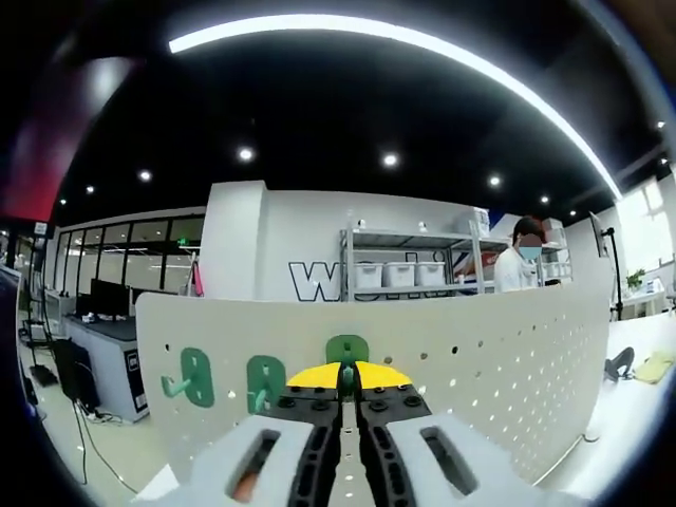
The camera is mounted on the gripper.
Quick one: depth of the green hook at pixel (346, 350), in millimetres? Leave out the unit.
123
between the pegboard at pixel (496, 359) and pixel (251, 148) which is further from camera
pixel (251, 148)
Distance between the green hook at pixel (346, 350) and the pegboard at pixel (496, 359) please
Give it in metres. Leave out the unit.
0.129
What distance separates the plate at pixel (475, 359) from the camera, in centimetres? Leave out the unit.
13.7
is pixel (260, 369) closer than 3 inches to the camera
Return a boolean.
False
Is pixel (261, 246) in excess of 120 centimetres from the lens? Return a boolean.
True
